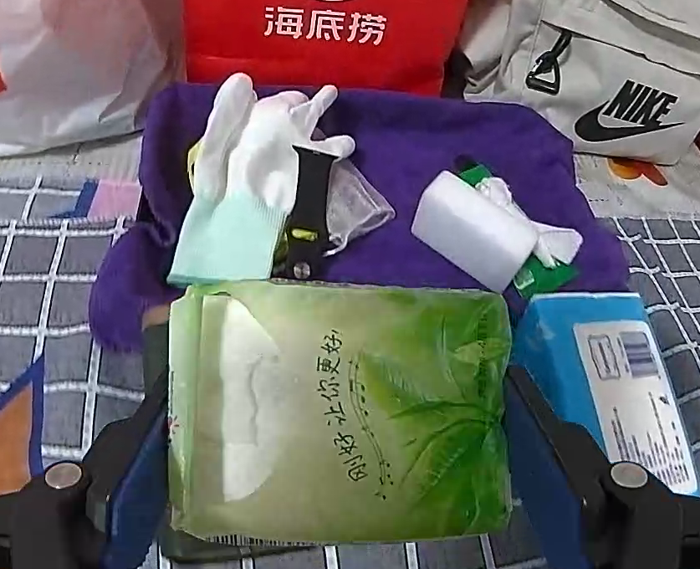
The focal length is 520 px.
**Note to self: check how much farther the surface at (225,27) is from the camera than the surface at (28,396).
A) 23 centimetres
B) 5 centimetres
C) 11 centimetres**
C) 11 centimetres

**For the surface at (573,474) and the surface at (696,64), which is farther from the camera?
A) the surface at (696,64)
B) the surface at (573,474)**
A) the surface at (696,64)

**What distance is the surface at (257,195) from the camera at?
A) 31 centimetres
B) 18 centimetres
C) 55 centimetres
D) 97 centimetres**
A) 31 centimetres

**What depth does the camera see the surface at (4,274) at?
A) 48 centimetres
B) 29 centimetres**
B) 29 centimetres

